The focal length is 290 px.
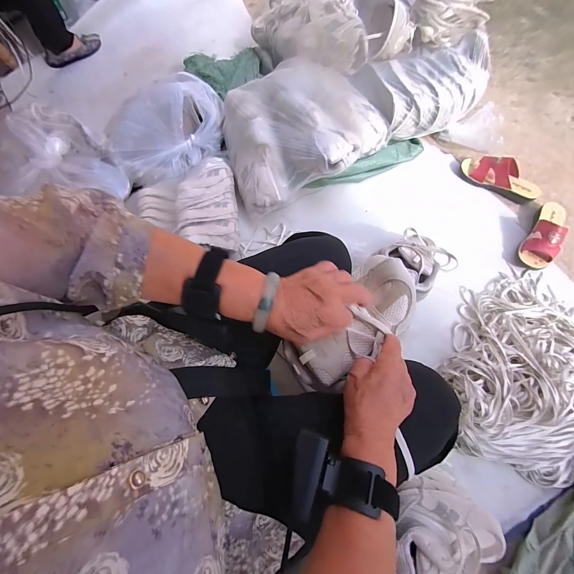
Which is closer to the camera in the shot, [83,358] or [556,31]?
[83,358]

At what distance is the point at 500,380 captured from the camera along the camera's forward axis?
0.66 metres

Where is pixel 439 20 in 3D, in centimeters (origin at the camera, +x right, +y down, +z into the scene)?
(42.6, -74.6, 80.5)

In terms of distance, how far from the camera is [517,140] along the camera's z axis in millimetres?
971

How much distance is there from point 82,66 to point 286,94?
38.71 inches

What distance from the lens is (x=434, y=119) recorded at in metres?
0.86

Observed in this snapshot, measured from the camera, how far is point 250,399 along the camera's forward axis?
13.75 inches

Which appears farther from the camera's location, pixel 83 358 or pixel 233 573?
pixel 233 573

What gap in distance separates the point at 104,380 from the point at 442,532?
483mm

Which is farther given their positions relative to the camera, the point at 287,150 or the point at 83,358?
the point at 287,150

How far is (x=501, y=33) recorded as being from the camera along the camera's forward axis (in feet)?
3.89

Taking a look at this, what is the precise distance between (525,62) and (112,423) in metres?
1.66

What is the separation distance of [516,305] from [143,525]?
928 millimetres

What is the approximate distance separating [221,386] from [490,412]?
63.7cm

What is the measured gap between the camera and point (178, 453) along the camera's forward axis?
192mm

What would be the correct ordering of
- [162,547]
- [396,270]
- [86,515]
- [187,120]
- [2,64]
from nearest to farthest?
[86,515] < [162,547] < [396,270] < [187,120] < [2,64]

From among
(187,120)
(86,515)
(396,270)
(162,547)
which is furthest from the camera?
(187,120)

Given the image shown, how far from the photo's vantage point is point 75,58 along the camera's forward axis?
3.865 feet

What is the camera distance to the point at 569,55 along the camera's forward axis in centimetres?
112.5

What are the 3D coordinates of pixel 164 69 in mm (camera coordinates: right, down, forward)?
(-484, -858, 1135)

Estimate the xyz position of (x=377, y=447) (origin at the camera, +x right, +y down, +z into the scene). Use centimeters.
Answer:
(8.2, 14.5, 26.0)

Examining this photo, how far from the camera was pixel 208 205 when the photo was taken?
0.77 meters

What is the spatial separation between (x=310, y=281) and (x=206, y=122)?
2.330 ft
